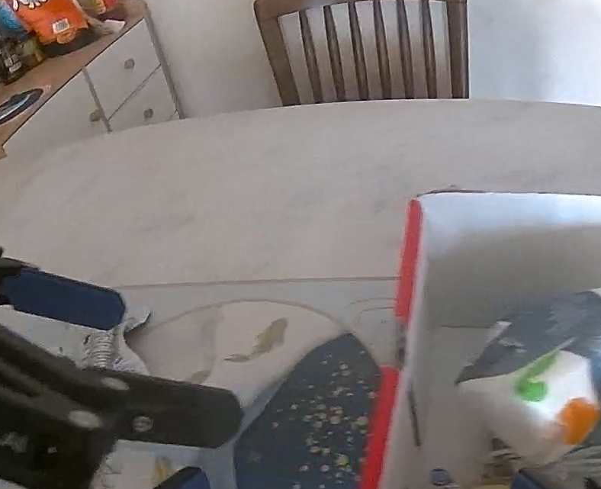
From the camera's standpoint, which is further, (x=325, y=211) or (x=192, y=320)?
(x=325, y=211)

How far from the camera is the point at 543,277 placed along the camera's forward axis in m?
0.33

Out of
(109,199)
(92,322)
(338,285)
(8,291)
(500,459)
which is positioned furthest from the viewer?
(109,199)

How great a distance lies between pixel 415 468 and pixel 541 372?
106 mm

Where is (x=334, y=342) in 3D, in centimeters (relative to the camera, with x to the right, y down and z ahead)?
(2.3, 6.8, 39.1)

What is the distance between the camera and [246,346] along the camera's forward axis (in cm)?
40.6

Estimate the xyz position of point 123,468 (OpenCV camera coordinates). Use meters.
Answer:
(-0.122, 0.145, 0.348)

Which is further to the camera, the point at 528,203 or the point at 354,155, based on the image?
the point at 354,155

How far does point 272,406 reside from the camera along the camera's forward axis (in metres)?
0.36

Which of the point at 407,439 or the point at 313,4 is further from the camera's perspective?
the point at 313,4

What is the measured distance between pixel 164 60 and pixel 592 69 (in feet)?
3.37

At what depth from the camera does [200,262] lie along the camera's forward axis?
1.623 ft

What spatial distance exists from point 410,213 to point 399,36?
1005mm

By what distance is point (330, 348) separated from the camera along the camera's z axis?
38.8 centimetres

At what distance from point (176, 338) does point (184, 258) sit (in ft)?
0.31

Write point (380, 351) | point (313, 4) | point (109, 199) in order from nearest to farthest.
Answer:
point (380, 351), point (109, 199), point (313, 4)

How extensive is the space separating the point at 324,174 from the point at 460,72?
0.74 m

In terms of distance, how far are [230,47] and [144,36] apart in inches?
8.32

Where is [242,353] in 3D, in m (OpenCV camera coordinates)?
(-0.042, 0.077, 0.402)

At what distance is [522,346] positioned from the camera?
247 millimetres

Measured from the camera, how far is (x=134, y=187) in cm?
63.1

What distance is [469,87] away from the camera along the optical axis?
4.127ft

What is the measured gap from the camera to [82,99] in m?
1.07
